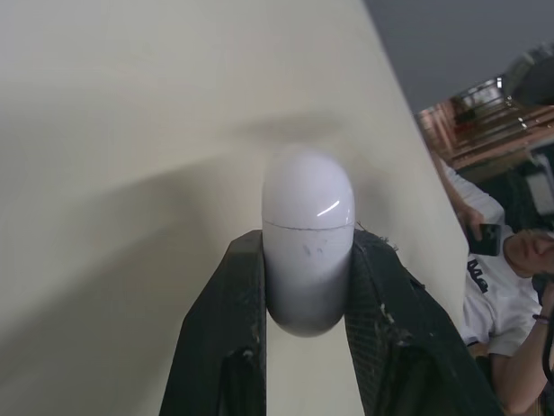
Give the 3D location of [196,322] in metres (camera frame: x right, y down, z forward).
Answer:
(-0.015, 0.021, 0.064)

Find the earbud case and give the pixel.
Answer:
[308, 216]

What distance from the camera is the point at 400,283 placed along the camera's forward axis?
0.223 feet

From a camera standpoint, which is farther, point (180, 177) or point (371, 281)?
point (180, 177)

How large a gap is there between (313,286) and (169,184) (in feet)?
0.239

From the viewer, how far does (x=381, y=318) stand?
0.063m

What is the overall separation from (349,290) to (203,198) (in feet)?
0.244

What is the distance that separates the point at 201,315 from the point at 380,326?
0.032m

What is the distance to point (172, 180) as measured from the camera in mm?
127

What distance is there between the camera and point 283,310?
0.079 meters

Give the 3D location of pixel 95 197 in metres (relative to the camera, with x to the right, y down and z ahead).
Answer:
(-0.053, -0.003, 0.103)

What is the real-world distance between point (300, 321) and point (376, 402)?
0.022 meters

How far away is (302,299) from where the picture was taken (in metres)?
0.076

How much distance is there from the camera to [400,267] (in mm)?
72

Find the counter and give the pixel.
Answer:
[120,130]

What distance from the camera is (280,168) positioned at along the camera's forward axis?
80 mm

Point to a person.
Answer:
[506,291]

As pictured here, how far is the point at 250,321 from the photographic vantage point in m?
0.062

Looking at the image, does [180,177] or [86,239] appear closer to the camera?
[86,239]
